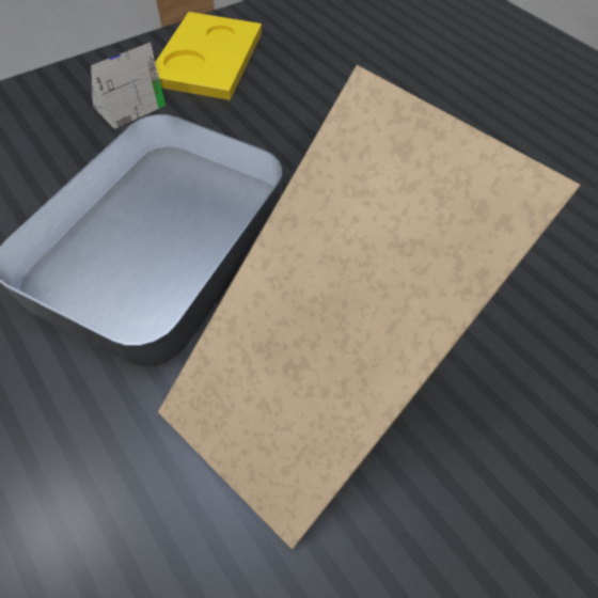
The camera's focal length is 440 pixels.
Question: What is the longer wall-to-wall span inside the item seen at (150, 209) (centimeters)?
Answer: 18.4

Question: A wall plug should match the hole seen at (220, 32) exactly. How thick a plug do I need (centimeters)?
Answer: 3.0

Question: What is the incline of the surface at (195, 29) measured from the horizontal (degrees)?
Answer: 0

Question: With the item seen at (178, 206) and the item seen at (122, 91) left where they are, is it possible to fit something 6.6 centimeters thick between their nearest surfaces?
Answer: Nope

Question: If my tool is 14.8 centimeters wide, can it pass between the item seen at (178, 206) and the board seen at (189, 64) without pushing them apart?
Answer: Nope

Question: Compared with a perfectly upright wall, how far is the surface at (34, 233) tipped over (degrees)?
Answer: 0

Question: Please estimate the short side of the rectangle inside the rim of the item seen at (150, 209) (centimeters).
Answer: 13.1

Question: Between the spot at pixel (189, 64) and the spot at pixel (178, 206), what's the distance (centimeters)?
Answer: 18.9

